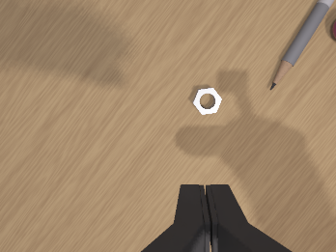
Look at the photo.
Q1. Is the marker at (x=304, y=36) less than 14cm away from the gripper tips or not? Answer yes or no.
A1. No

Q2. gripper cam: up or down to line up with the nut at (x=212, y=105)?
A2. Up, as the camera sees it.

Q3. The gripper must shift which way to line up with the nut at (x=212, y=105), left or right?
A3. Pretty sure it's right.

Q4. Compute the distance along the gripper's forward axis from the finger tips to the nut at (x=212, y=105). A rough figure will do.
A4. That'd be 20cm.

